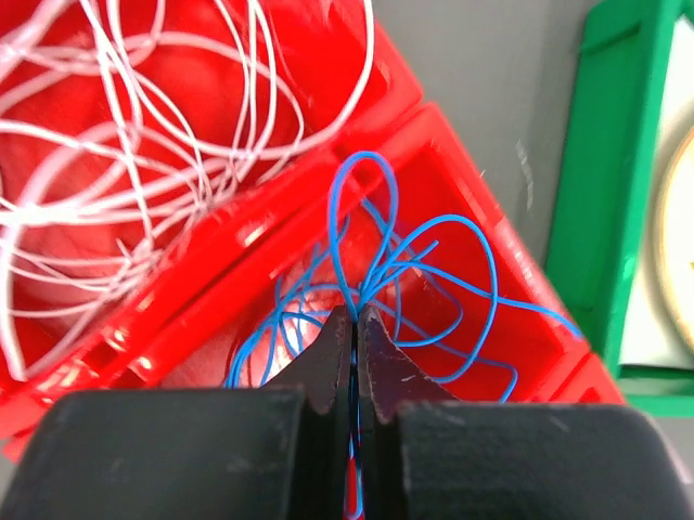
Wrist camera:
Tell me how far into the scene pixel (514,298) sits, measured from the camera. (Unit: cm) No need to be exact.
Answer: 16 cm.
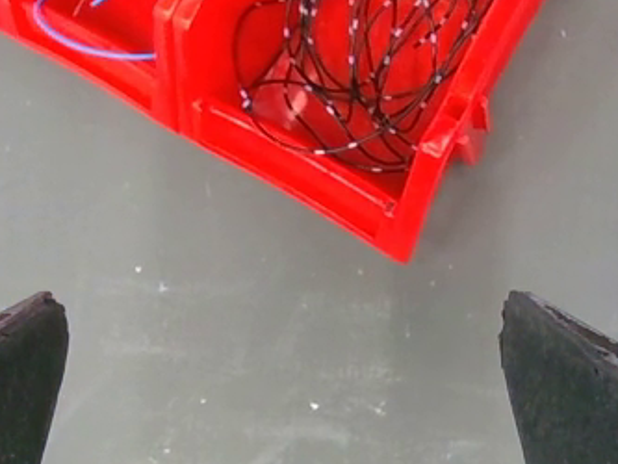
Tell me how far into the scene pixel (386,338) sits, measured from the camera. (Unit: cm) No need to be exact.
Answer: 32 cm.
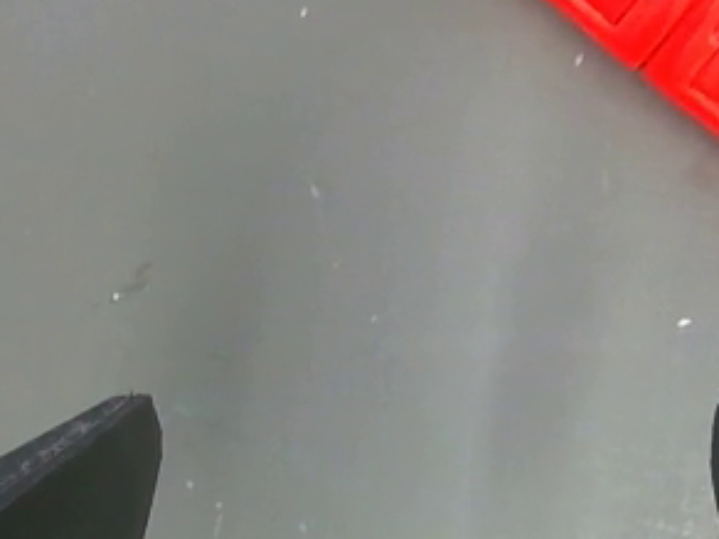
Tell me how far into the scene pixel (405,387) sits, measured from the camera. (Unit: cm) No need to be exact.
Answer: 35 cm.
